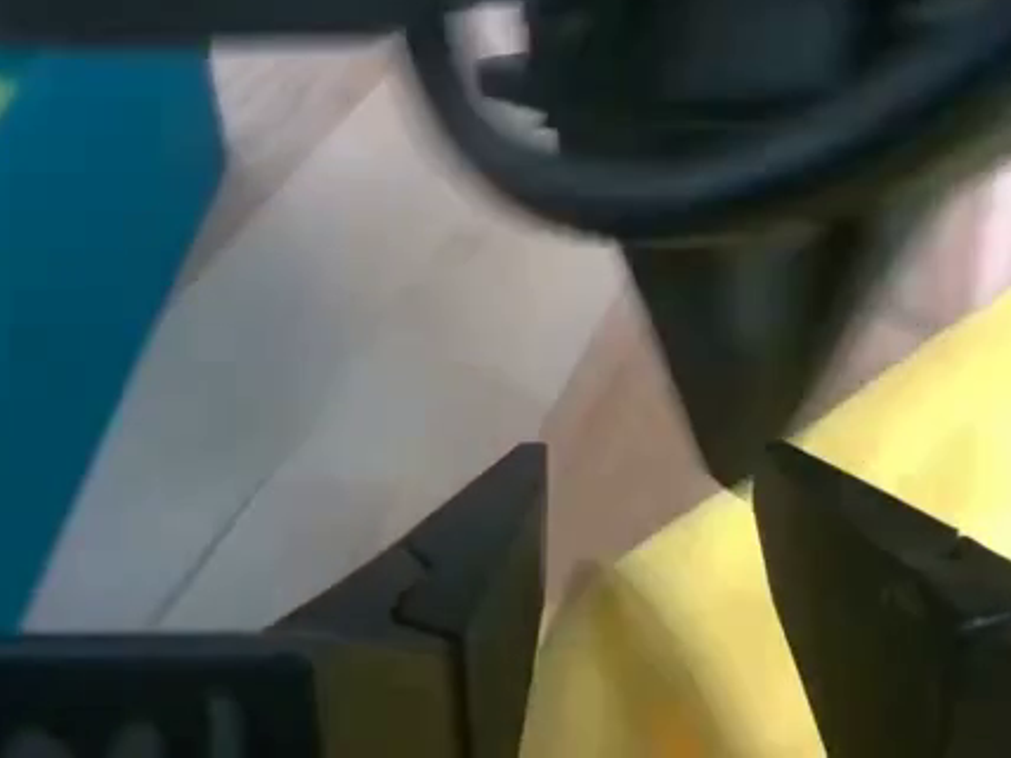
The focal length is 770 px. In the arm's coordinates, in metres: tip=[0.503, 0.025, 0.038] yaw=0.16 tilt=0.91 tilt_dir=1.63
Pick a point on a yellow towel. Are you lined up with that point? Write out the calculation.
Yellow towel: pixel (636, 619)
Spot straight below the gripper: (599, 559)
Error right in the picture: about 0.007 m
Error up in the picture: about -0.011 m
Picture right, in the arm's axes = (cos(yaw), sin(yaw)) = (cos(0.16), sin(0.16)) = (0.987, 0.159)
Picture up, in the arm's axes = (-sin(yaw), cos(yaw)) = (-0.159, 0.987)
Move = error right * picture right + error up * picture up = 0.007 * (0.987, 0.159) + (-0.011) * (-0.159, 0.987) = (0.009, -0.010) m
New position = tip + move = (0.503, 0.025) + (0.009, -0.010) = (0.512, 0.015) m
Distance to move = sqrt(0.009^2 + (-0.010)^2) = 0.013 m
Lined up (within 0.02 m)? 0.013 < 0.02, so yes
